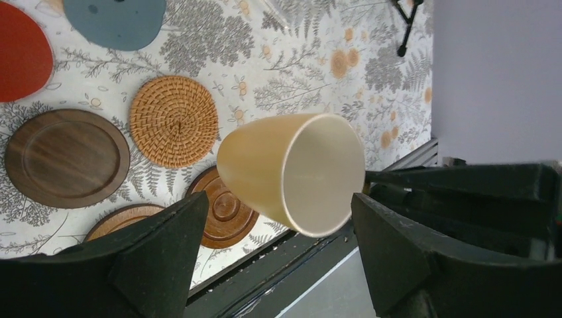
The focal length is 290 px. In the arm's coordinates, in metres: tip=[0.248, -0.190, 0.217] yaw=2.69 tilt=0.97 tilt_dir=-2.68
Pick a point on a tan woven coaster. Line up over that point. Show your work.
Tan woven coaster: pixel (174, 117)
Where the gripper would land: (153, 156)
Error right in the picture: about 0.024 m
Error up in the picture: about 0.040 m
Picture right, in the arm's axes = (cos(yaw), sin(yaw)) = (cos(2.69), sin(2.69)) = (-0.900, 0.436)
Picture up, in the arm's axes = (-sin(yaw), cos(yaw)) = (-0.436, -0.900)
Move = error right * picture right + error up * picture up = 0.024 * (-0.900, 0.436) + 0.040 * (-0.436, -0.900) = (-0.039, -0.026) m
Target = tip + move = (0.248, -0.190) + (-0.039, -0.026) = (0.209, -0.216) m
Distance to move = sqrt((-0.039)^2 + (-0.026)^2) = 0.047 m
Lined up before moving (within 0.02 m)? 0.047 >= 0.02, so no
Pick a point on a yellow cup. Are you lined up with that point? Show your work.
Yellow cup: pixel (303, 178)
Where the gripper would land: (153, 156)
Error right in the picture: about 0.064 m
Error up in the picture: about -0.007 m
Picture right, in the arm's axes = (cos(yaw), sin(yaw)) = (cos(2.69), sin(2.69)) = (-0.900, 0.436)
Picture up, in the arm's axes = (-sin(yaw), cos(yaw)) = (-0.436, -0.900)
Move = error right * picture right + error up * picture up = 0.064 * (-0.900, 0.436) + (-0.007) * (-0.436, -0.900) = (-0.055, 0.034) m
Target = tip + move = (0.248, -0.190) + (-0.055, 0.034) = (0.193, -0.156) m
Distance to move = sqrt((-0.055)^2 + 0.034^2) = 0.065 m
Lined up (within 0.02 m)? 0.065 >= 0.02, so no
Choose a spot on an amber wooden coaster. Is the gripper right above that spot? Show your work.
Amber wooden coaster: pixel (133, 213)
Where the gripper would land: (153, 156)
Error right in the picture: about -0.023 m
Error up in the picture: about -0.057 m
Picture right, in the arm's axes = (cos(yaw), sin(yaw)) = (cos(2.69), sin(2.69)) = (-0.900, 0.436)
Picture up, in the arm's axes = (-sin(yaw), cos(yaw)) = (-0.436, -0.900)
Move = error right * picture right + error up * picture up = -0.023 * (-0.900, 0.436) + (-0.057) * (-0.436, -0.900) = (0.046, 0.041) m
Target = tip + move = (0.248, -0.190) + (0.046, 0.041) = (0.294, -0.149) m
Distance to move = sqrt(0.046^2 + 0.041^2) = 0.062 m
Lined up (within 0.02 m)? 0.062 >= 0.02, so no
